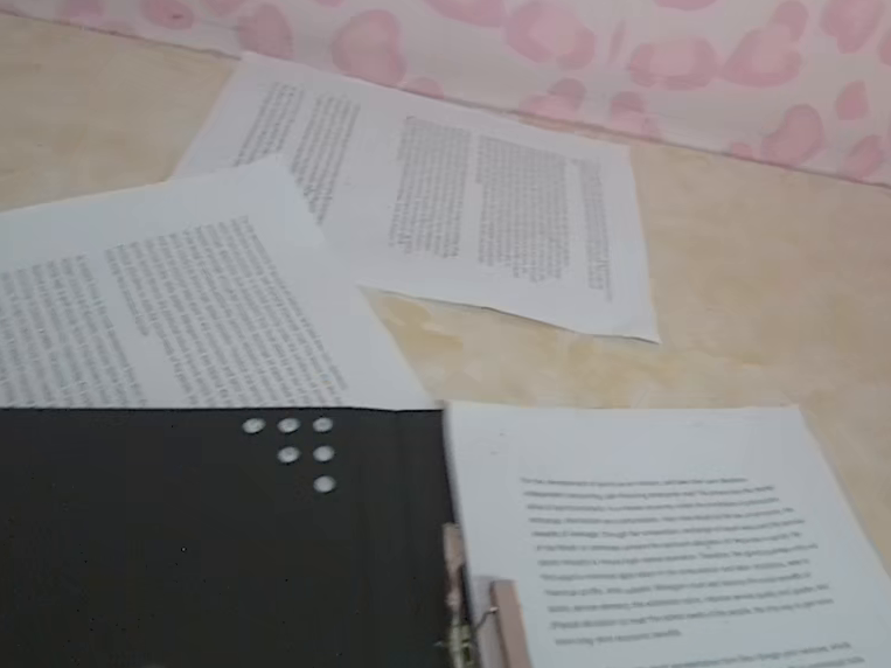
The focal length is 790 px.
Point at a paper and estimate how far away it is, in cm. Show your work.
Position in the image: (470, 207)
Endpoints: (195, 141), (646, 253)
Size in pixels = √((646 - 195)² + (253 - 141)²) = 465 px
Real size ≈ 29.4 cm
Depth = focal length × real size / size in pixels = 790 × 29.4 / 465 = 49.9 cm
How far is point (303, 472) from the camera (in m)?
0.34
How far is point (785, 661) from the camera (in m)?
0.34
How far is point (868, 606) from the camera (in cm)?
37.1
